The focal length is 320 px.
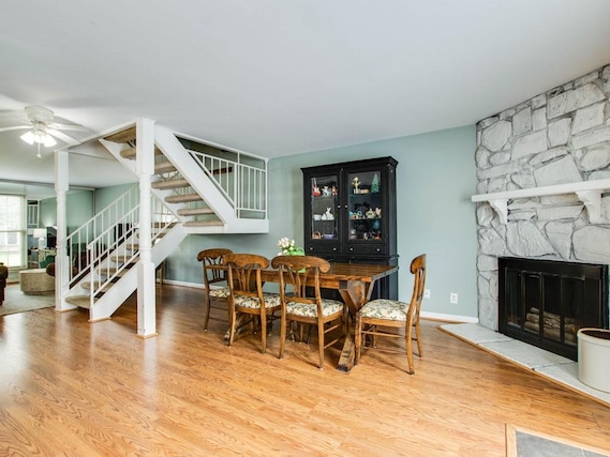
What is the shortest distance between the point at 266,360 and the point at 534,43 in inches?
120

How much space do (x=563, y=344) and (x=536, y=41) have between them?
2.38m

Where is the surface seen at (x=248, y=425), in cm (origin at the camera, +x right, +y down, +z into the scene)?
(-33, 113, 185)

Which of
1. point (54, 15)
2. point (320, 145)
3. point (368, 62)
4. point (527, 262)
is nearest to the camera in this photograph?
point (54, 15)

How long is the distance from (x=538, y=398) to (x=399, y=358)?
97 centimetres

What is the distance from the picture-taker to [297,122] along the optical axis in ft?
12.1

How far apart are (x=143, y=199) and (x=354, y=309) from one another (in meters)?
2.53

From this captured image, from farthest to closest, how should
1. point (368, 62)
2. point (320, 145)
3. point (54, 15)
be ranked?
point (320, 145)
point (368, 62)
point (54, 15)

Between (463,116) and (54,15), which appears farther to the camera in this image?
(463,116)

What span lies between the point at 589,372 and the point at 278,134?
3650mm

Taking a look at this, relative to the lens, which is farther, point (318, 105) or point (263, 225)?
point (263, 225)

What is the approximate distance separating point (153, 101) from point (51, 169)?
4851 millimetres

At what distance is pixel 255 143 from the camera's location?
14.9ft

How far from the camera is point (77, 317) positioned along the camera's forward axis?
415 centimetres

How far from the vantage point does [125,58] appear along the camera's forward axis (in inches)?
87.6

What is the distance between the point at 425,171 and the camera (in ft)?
13.6

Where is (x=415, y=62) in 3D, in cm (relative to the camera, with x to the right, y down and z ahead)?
(80, -122, 240)

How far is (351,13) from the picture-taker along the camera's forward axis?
6.01ft

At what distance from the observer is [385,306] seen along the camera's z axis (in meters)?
2.71

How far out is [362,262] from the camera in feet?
13.4

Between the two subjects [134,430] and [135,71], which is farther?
[135,71]

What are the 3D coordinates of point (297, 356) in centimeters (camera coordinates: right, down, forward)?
(-7, 113, 285)

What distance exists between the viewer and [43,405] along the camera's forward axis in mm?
2009
